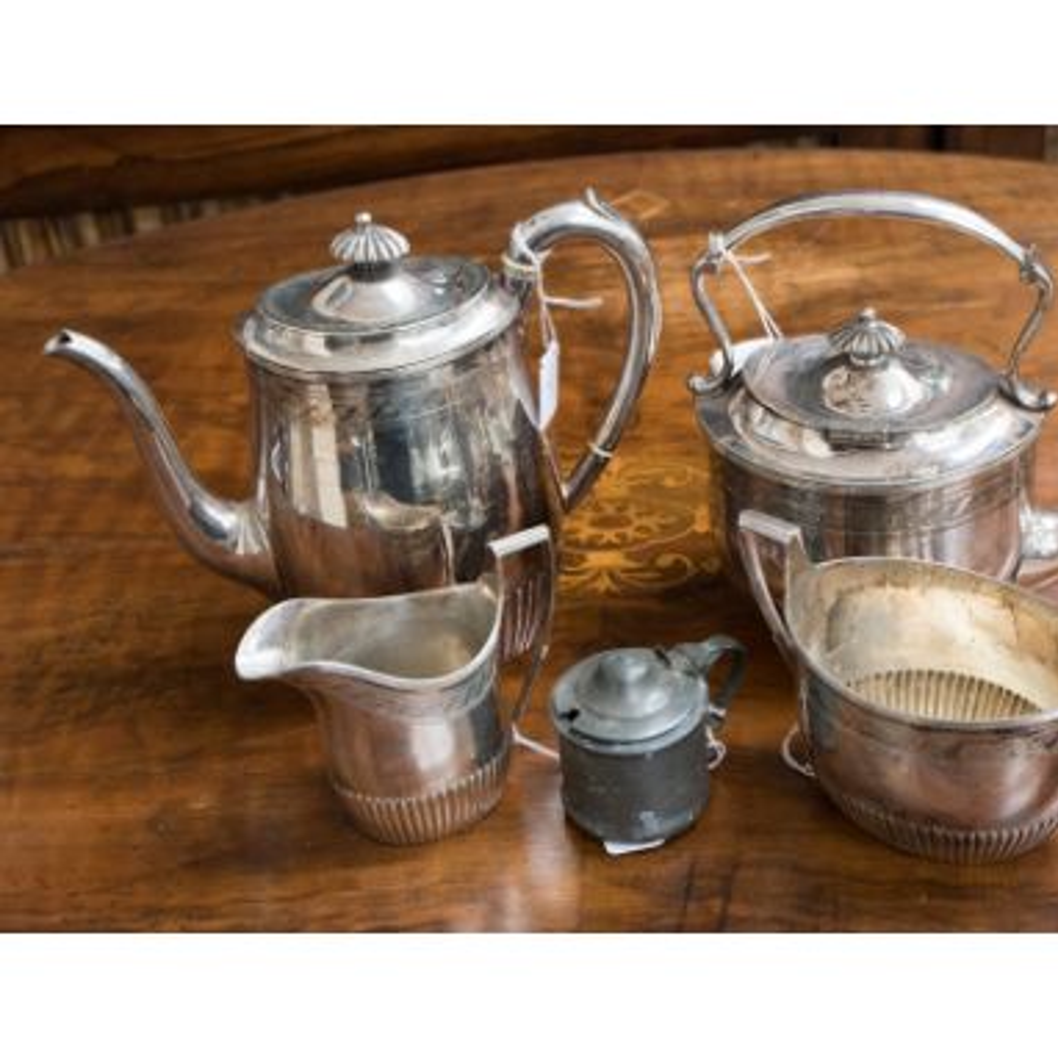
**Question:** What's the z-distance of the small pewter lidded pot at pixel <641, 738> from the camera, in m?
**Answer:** 0.963 meters

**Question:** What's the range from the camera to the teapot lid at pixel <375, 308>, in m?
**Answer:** 1.016 meters

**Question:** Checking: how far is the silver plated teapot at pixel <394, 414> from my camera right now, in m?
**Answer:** 1.009 meters

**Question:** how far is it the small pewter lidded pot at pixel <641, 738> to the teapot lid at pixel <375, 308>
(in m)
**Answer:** 0.211 meters

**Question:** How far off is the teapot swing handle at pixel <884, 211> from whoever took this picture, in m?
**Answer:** 1.037 meters

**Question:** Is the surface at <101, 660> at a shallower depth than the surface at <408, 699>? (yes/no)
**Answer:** no

